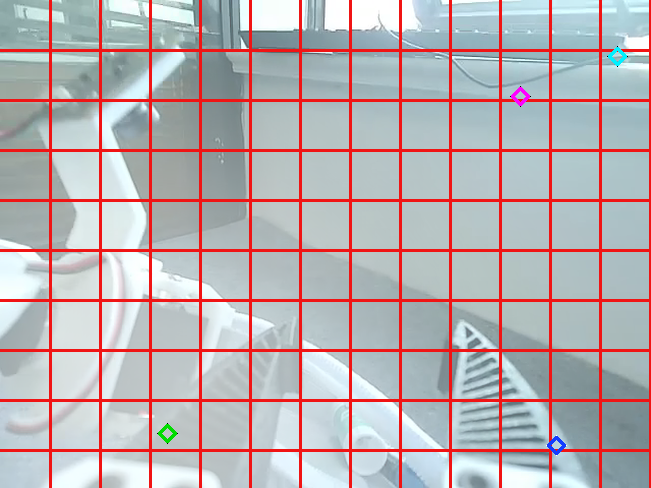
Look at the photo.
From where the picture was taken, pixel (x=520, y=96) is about 410 mm away.
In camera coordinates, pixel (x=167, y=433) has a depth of 83 mm.
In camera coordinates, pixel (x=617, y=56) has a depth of 354 mm.
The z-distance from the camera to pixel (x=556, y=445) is 82 mm.
